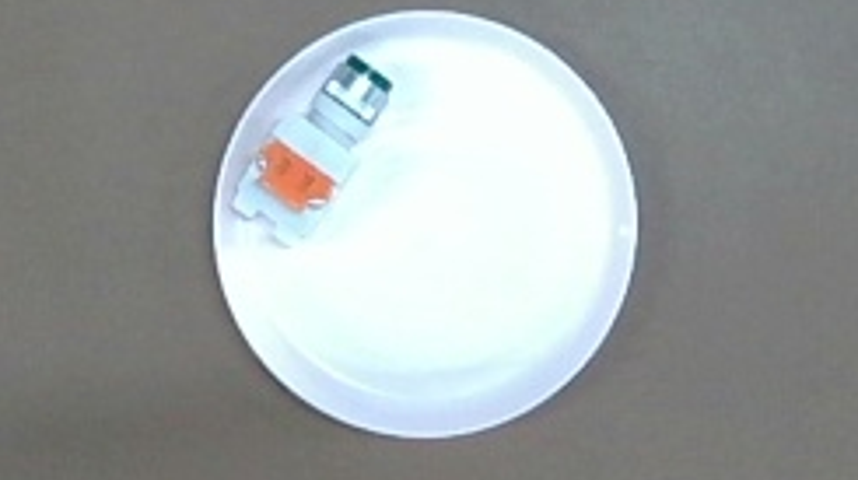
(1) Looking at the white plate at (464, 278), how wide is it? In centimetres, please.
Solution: 18.4 centimetres
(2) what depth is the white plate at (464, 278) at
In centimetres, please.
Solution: 60.5 centimetres
